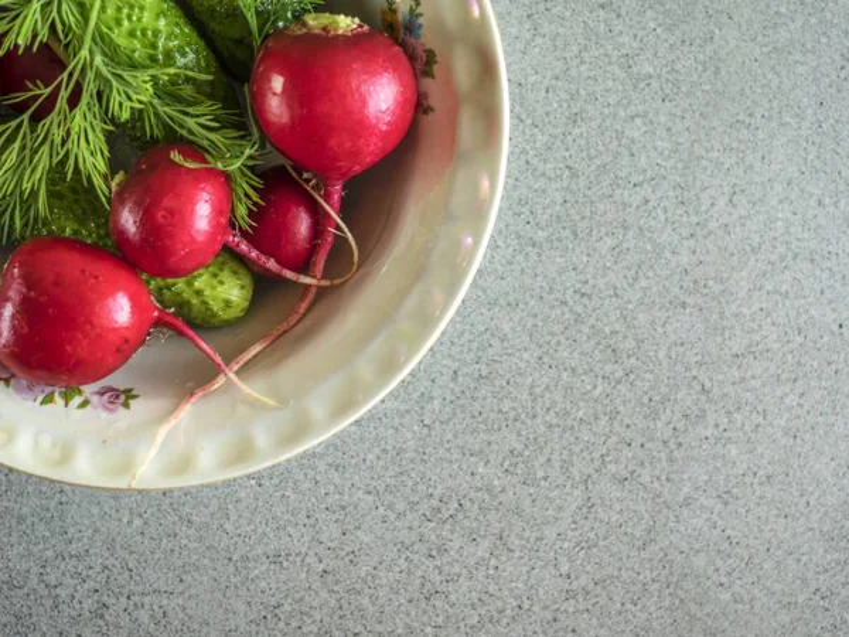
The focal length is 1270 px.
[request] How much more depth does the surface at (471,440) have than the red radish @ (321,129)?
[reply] I'd say 7.0 cm.
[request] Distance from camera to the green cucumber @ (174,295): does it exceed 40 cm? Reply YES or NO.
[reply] NO
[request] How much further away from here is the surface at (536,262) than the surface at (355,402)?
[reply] 5.9 cm, approximately.
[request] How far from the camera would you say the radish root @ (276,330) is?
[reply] Roughly 30.8 cm.
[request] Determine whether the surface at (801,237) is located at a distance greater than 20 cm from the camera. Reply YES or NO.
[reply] YES
